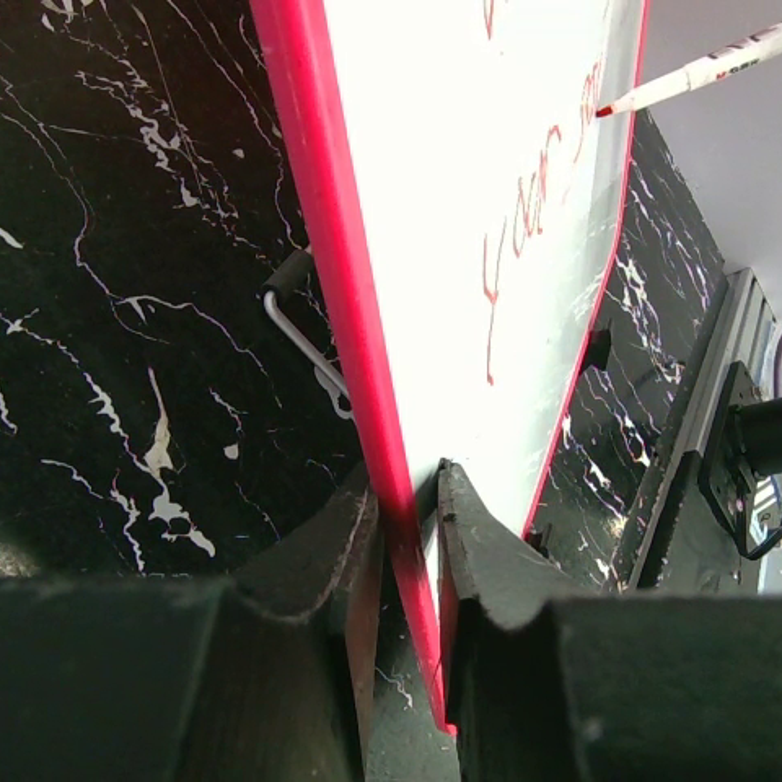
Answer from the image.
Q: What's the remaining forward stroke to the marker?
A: ~0.164m.
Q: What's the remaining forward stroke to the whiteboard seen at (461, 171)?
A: ~0.030m.
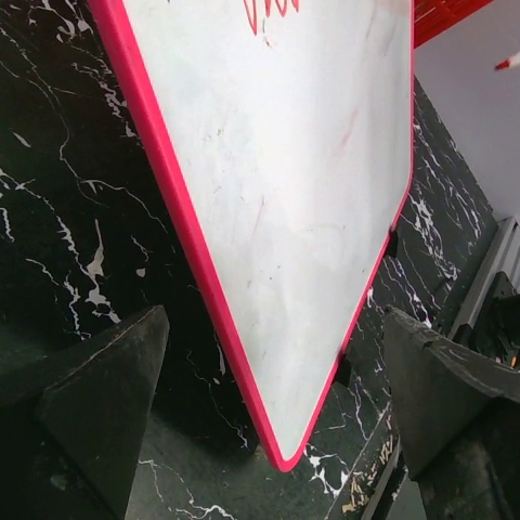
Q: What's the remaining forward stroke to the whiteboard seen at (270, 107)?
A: ~0.072m.
